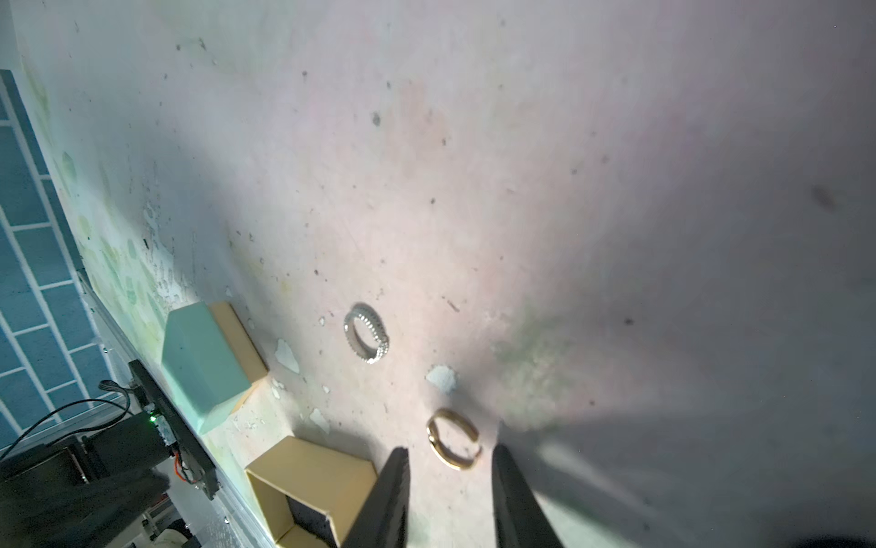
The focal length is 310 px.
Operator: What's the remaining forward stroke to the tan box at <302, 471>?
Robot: 3.4 centimetres in the pointing direction.
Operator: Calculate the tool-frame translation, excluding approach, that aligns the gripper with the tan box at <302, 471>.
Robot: 6.9 centimetres to the left and 5.6 centimetres down, then it's aligned.
